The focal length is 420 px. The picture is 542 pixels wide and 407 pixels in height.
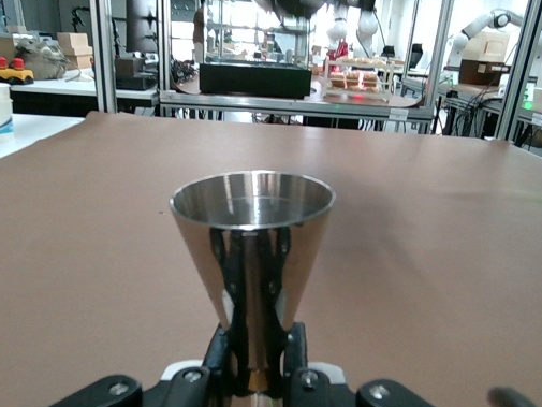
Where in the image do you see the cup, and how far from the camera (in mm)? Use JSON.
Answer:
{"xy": [252, 252], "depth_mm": 103}

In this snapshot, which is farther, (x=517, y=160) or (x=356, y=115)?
(x=356, y=115)

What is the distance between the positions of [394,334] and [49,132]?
3.060ft

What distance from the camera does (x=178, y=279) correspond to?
0.420 metres

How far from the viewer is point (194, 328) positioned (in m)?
0.352

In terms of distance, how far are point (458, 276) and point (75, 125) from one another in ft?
3.106

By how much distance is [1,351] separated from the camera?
12.41 inches

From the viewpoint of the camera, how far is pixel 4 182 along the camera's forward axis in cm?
65.2

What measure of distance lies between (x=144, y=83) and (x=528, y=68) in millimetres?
1444

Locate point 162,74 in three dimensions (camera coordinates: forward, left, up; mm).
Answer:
(1769, 456, 544)

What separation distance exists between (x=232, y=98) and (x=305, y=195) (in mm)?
1680

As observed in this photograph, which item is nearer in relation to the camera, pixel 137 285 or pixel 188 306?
pixel 188 306

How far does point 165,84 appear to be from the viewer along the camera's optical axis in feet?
5.852

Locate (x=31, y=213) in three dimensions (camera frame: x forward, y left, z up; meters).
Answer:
(0.547, 0.310, -0.013)

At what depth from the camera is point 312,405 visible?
0.341 ft

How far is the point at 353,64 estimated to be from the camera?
200.0 centimetres

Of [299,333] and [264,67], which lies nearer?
[299,333]

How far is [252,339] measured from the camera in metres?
0.123
